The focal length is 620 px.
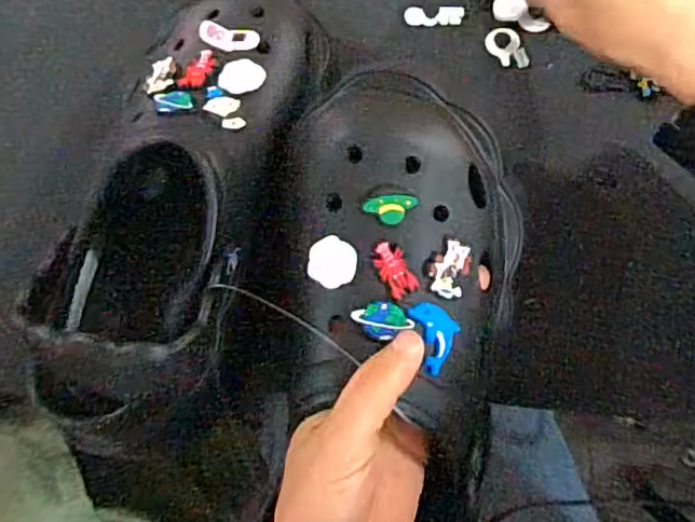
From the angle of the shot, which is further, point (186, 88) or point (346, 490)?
point (186, 88)

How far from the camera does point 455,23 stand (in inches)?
16.57

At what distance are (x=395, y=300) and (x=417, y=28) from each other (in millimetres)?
233

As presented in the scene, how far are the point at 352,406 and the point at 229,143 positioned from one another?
139 millimetres

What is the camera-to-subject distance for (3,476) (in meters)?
0.683

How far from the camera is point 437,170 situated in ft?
0.950

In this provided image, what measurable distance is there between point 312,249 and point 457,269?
0.224 ft

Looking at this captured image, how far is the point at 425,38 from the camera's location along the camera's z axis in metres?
0.424

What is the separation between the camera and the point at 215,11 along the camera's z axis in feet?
1.151

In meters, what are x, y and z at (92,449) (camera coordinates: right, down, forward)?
(-0.256, 0.188, 0.670)

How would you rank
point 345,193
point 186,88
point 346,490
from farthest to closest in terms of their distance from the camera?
point 186,88 → point 345,193 → point 346,490

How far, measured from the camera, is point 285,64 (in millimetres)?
342

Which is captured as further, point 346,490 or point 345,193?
point 345,193

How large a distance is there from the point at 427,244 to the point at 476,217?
0.029 meters

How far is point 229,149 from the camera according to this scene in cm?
30.5

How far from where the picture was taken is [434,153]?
290 millimetres

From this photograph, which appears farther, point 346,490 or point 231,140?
point 231,140

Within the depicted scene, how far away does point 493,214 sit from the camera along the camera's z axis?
30.4 cm

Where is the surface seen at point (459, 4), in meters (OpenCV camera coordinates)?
(0.079, -0.181, 0.421)

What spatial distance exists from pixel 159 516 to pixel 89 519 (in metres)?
0.068

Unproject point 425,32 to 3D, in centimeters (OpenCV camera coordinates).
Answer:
(5.6, -16.1, 42.4)

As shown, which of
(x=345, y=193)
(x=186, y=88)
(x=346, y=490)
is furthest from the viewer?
(x=186, y=88)

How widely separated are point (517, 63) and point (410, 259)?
0.203m
